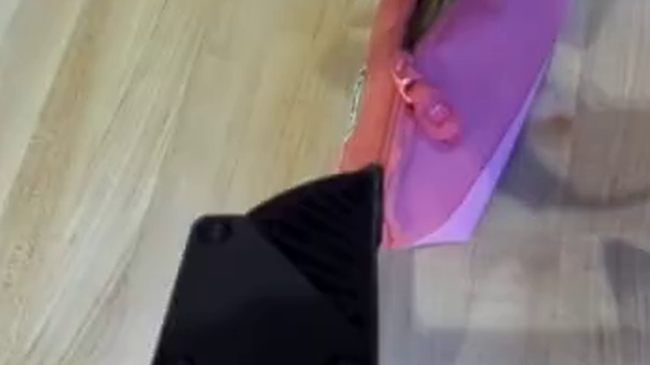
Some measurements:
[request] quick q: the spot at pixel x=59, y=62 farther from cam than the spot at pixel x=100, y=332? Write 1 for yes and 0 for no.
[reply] 1
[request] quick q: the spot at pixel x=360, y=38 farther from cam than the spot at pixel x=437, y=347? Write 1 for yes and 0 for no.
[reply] 1
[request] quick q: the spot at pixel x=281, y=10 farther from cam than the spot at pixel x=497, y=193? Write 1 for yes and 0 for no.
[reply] 1
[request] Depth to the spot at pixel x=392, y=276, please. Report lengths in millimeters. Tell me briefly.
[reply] Measured from the camera, the spot at pixel x=392, y=276 is 356mm away.
